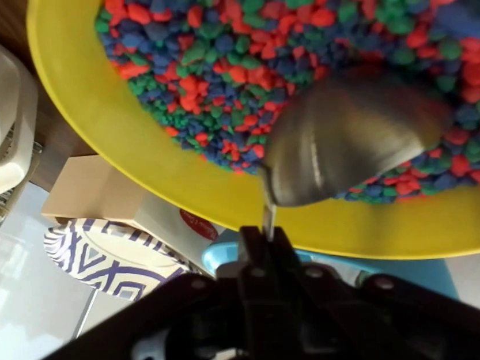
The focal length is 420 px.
Input: From the camera, how far is the cereal located at 205,86?
Output: roughly 178 mm
Input: Before I do anything, I need to know how wide the silver ladle located at 348,127 is.
Output: roughly 34 mm
Input: Camera-to-silver ladle located at 348,127 range?
Output: roughly 128 mm
